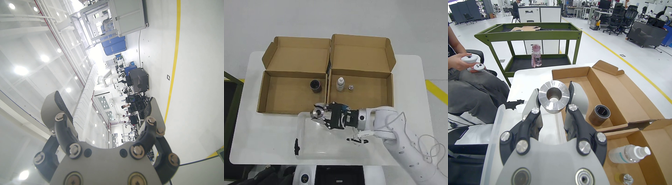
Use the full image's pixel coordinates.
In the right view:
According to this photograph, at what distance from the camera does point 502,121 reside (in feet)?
1.088

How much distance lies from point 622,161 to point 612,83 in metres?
0.325

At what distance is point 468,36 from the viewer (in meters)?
2.832

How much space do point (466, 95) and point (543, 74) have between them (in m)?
0.460

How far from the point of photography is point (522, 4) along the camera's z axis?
4.438 metres

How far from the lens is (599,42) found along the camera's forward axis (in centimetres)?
257.8

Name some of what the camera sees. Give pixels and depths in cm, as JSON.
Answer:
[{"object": "green cart", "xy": [526, 37], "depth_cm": 56.7}]

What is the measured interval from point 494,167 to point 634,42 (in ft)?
14.362

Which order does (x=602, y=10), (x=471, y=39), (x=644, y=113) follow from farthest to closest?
(x=602, y=10), (x=471, y=39), (x=644, y=113)

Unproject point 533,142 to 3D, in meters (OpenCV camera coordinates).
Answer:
(-0.017, 0.040, 0.060)

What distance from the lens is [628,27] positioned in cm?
306.5

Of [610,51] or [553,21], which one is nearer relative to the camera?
[553,21]

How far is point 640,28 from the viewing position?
7.713 feet

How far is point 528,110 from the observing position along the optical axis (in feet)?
0.310

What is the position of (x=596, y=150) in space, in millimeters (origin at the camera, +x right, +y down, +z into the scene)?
(30, 46, 60)

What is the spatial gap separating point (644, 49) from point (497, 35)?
378.3 cm

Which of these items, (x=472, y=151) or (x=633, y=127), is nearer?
(x=633, y=127)

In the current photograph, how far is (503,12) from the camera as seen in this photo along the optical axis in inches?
185.16
